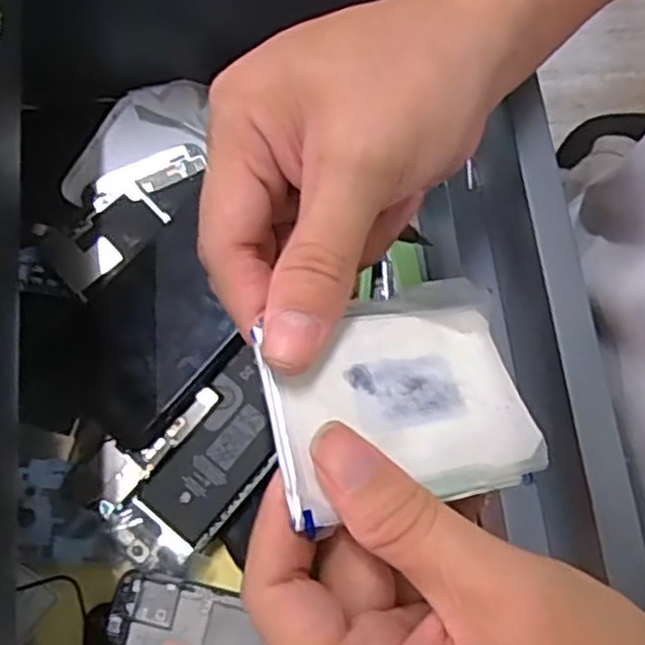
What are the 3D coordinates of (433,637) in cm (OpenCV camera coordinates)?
(2.9, 8.2, 19.5)

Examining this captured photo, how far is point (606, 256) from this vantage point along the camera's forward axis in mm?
335

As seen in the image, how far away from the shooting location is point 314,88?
22.6 centimetres

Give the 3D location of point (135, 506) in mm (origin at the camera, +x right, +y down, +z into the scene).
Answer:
(-92, 91, 370)

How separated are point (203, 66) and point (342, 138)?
0.279 meters

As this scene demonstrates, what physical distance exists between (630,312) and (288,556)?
16.9cm

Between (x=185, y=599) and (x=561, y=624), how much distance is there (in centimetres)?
21.4

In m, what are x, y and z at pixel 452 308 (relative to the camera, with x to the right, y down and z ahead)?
(0.044, -0.005, 0.254)

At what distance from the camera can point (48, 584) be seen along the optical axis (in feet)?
1.174

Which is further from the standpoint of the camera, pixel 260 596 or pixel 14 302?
pixel 14 302

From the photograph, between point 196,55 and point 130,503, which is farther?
point 196,55

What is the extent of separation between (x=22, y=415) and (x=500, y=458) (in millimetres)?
255

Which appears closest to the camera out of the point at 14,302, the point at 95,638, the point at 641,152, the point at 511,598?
the point at 511,598

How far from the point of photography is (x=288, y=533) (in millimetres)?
210

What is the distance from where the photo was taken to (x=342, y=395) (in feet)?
0.754

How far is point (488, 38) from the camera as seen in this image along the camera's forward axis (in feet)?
0.797

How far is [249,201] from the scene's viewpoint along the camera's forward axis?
0.231m

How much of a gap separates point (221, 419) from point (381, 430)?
0.170 m

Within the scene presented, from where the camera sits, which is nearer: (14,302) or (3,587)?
(3,587)

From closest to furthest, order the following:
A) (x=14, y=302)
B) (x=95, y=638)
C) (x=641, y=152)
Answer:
(x=641, y=152)
(x=95, y=638)
(x=14, y=302)

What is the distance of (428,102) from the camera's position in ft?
0.736

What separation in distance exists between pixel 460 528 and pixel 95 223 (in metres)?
0.293

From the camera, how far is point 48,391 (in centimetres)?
38.2
